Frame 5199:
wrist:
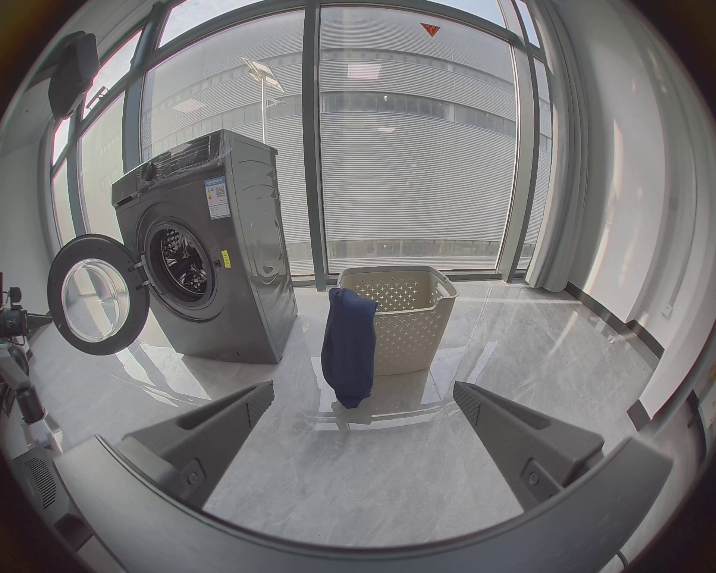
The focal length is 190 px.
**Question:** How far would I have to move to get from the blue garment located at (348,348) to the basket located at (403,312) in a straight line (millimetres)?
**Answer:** 185 mm

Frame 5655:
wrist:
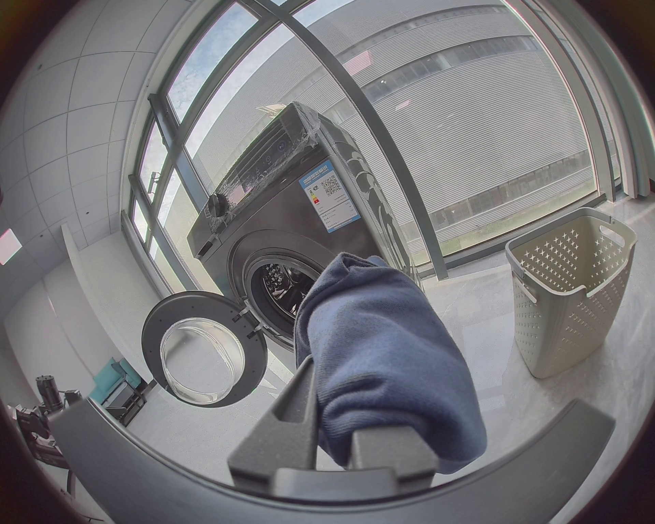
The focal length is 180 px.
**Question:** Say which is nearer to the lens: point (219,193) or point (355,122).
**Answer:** point (219,193)

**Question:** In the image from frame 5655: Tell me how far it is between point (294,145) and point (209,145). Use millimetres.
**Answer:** 1558 mm

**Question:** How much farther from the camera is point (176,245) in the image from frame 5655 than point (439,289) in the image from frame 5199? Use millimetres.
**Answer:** 1325 mm

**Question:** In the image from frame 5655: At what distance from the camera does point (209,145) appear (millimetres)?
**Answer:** 1176 mm

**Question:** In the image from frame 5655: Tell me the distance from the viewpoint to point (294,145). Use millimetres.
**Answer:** 255 mm

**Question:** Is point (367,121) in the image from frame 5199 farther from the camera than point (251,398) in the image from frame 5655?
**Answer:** yes

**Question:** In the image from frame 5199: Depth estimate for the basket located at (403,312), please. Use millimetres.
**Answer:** 545 mm

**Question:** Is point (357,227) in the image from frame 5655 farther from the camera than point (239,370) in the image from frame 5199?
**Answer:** no

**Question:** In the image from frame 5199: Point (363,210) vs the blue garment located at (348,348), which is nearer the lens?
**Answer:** the blue garment located at (348,348)

